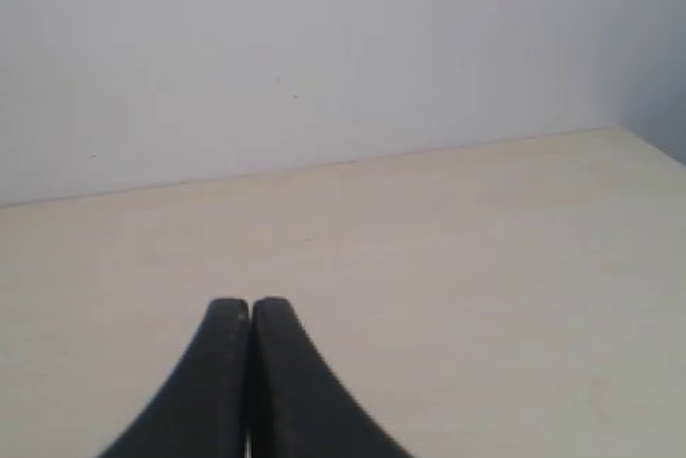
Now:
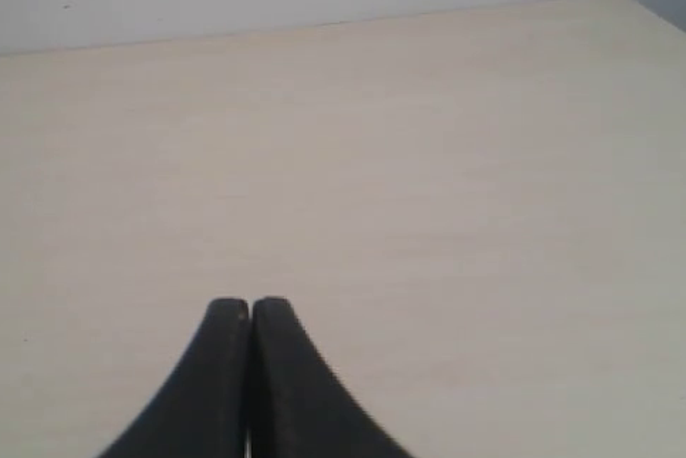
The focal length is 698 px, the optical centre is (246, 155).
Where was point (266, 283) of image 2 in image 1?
hidden
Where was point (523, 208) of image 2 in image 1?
[537, 352]
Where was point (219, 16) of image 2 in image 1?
[236, 160]
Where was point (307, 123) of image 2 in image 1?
[323, 265]
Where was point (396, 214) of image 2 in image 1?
[414, 360]
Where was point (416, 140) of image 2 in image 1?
[429, 281]
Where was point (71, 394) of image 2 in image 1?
out of view
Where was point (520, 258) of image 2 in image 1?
[538, 406]
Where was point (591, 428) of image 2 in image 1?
out of view
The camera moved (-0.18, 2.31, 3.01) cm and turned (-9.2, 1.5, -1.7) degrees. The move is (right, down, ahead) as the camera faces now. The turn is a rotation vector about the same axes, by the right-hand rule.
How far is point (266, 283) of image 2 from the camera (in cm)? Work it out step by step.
In image 1: hidden, so can't triangulate
Depth ≈ 38.5 cm
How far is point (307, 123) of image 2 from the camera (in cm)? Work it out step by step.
In image 1: (323, 265)
Lens distortion: small
With the camera's turn undone = (323, 265) rotated by (9.2, -1.5, 1.7) degrees = (302, 154)
Disparity in y = 154 - 123 = 31 px
Pixels from centre = 154 - 155 = -1 px
Depth = (focal length * move down - pixels from centre * move ahead) / disparity = (698 * 2.31 - (-1) * 3.01) / 31 = (1612.38 - (-3.01)) / 31 = 1615.39 / 31 = 52.1 cm
